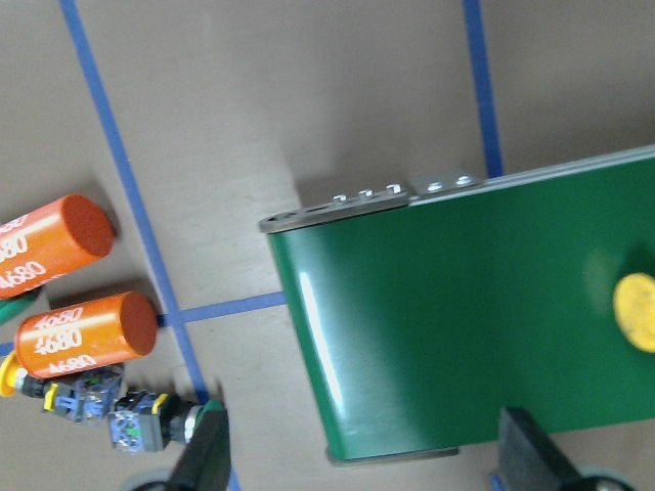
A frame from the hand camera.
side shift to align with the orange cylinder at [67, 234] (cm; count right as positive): -17.4
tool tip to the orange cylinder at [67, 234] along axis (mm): 136
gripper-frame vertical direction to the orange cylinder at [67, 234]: up
